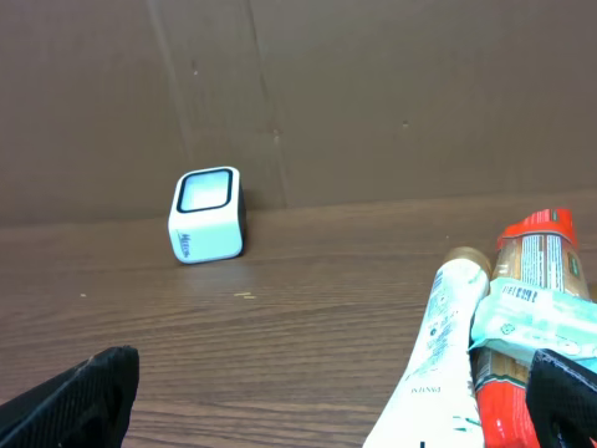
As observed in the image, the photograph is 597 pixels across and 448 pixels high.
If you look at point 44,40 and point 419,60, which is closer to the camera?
point 419,60

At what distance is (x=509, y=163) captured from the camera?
0.56 meters

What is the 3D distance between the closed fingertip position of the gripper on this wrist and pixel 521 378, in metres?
0.21

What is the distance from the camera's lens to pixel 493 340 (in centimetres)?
25.6

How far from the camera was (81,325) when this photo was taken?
455mm

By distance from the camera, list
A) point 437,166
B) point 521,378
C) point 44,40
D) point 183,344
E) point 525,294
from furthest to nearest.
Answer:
1. point 44,40
2. point 437,166
3. point 183,344
4. point 525,294
5. point 521,378

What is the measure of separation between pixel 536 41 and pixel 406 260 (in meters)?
0.33

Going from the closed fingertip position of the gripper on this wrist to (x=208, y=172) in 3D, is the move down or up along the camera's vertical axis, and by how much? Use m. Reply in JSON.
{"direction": "up", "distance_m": 0.108}

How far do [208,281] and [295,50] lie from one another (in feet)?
1.08

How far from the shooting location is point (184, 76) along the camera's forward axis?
605 mm

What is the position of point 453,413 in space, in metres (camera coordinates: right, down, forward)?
(0.092, 0.112, 0.231)

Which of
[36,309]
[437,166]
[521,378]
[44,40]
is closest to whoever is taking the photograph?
[521,378]

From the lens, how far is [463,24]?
0.50m

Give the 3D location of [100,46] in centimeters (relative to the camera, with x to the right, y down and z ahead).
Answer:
(-29.1, -26.2, 61.4)

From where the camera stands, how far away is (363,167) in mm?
606

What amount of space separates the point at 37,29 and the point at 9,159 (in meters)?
0.24

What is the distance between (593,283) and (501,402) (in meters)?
0.22

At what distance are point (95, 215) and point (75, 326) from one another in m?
0.35

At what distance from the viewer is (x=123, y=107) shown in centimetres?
64.9

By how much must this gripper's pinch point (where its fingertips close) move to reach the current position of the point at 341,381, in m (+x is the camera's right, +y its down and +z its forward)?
(0.028, 0.091, 0.226)

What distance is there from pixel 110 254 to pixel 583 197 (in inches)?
26.62

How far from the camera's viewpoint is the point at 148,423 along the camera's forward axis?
0.32 metres

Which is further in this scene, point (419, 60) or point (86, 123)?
point (86, 123)

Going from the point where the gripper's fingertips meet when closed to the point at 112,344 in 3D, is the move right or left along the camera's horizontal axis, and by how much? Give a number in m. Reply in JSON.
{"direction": "left", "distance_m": 0.192}

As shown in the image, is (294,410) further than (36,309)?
No

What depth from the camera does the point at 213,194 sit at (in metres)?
0.55

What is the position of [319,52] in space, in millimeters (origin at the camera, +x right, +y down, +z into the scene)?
(29, -234, 550)
